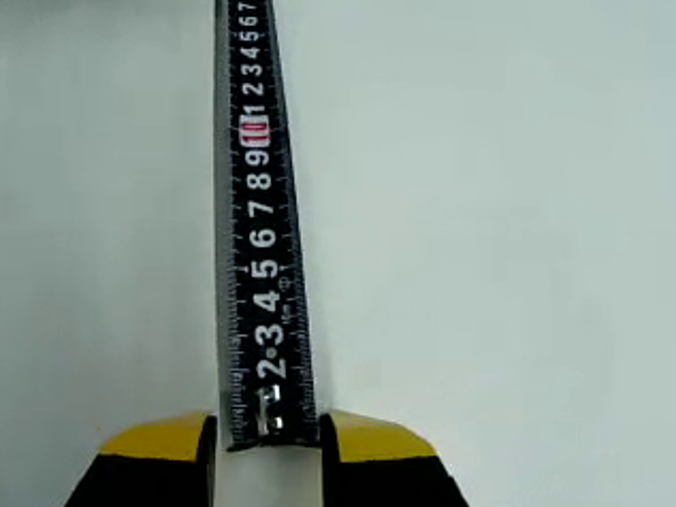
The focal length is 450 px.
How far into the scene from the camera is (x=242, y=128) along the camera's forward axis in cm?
14.9

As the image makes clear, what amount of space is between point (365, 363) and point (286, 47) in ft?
0.433

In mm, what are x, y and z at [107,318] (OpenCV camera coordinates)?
(-74, 23, 133)

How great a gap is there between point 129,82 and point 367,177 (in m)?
0.107

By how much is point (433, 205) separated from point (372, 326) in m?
0.050

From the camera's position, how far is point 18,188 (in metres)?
0.143

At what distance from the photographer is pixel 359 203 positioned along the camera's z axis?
0.159m

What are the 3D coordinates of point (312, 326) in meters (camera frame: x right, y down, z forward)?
(-0.008, 0.023, 0.142)

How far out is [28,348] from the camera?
0.125m

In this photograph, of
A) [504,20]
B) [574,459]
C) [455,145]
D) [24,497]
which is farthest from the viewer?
[504,20]

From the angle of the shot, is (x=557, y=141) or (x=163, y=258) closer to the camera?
(x=163, y=258)

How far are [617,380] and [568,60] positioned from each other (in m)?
0.157

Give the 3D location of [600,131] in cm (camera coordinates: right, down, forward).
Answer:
(13.0, -5.4, 18.8)

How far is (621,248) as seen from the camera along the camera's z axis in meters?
0.168

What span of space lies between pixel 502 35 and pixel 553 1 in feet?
0.215

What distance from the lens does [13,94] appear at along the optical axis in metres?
0.156

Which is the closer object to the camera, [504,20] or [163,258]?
[163,258]

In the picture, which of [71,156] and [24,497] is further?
[71,156]

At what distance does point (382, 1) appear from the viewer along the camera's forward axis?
19.7 cm

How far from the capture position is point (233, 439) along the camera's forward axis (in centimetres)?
11.3

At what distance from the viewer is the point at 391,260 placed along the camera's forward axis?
153 millimetres

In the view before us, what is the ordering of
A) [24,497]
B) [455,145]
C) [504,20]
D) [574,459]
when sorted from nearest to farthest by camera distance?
[24,497] → [574,459] → [455,145] → [504,20]

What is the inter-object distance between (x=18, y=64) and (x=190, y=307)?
15.0cm
